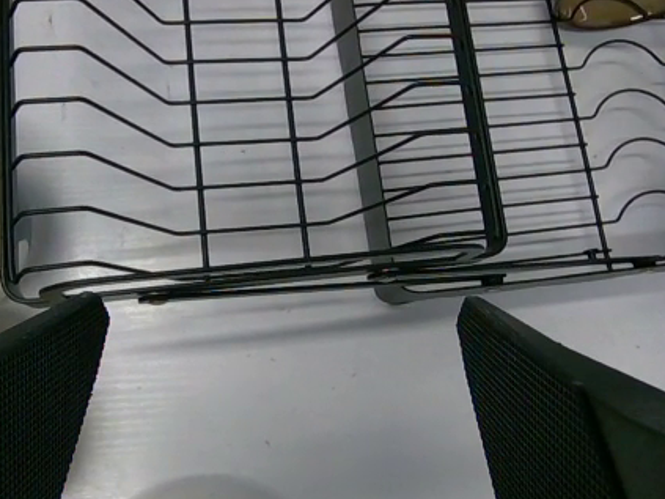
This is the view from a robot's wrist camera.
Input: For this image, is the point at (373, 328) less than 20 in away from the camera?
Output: Yes.
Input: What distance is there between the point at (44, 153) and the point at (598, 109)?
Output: The distance is about 14.4 in.
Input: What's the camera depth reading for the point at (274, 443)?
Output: About 14.0 in from the camera.
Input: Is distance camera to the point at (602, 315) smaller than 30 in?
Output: Yes.
